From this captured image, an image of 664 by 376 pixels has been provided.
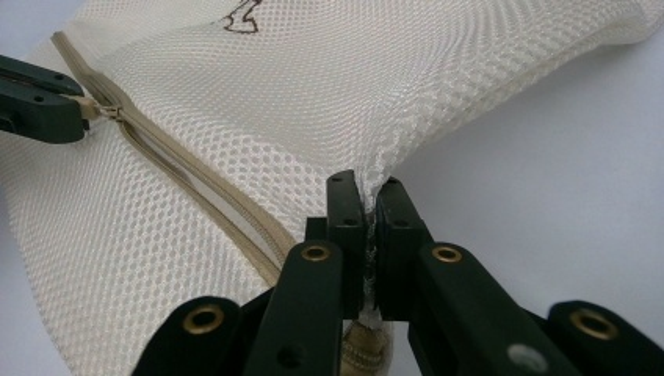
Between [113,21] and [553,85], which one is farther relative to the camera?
[113,21]

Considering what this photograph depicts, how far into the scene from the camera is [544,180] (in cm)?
15.9

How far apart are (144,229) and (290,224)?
0.07 m

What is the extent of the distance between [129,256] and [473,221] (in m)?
0.14

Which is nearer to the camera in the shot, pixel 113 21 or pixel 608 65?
pixel 608 65

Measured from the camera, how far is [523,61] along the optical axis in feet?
0.39

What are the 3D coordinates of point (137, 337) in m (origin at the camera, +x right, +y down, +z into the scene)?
(-0.060, 0.047, 0.105)

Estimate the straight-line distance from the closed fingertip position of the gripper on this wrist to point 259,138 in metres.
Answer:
0.05

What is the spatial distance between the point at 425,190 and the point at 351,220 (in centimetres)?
9.7

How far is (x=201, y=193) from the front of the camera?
0.437 feet

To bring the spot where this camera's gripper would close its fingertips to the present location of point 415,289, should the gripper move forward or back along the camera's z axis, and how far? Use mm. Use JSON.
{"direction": "back", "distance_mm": 37}

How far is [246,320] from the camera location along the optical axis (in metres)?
0.06

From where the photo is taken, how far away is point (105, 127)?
0.17 metres

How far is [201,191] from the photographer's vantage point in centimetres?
13.3

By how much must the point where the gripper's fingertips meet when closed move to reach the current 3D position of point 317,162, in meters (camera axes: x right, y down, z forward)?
(-0.014, -0.017, 0.022)

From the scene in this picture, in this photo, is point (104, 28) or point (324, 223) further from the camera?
point (104, 28)

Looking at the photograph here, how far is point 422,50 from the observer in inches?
7.11

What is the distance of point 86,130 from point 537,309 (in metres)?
0.22

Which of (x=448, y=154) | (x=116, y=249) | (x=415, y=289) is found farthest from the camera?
(x=448, y=154)

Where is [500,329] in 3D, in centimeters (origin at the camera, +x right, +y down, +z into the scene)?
(2.6, 2.2, 5.3)

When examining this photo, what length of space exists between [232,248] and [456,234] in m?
0.10

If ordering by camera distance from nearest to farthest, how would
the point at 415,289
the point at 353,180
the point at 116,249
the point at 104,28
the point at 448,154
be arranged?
the point at 415,289 → the point at 353,180 → the point at 116,249 → the point at 448,154 → the point at 104,28

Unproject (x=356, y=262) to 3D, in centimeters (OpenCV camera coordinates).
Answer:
(0.6, 1.7, 7.9)

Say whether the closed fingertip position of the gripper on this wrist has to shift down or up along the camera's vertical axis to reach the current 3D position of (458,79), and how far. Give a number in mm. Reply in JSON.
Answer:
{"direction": "up", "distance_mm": 43}

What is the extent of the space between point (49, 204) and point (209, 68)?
0.11 meters

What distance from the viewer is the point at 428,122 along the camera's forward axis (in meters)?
0.11

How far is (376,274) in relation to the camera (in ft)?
0.28
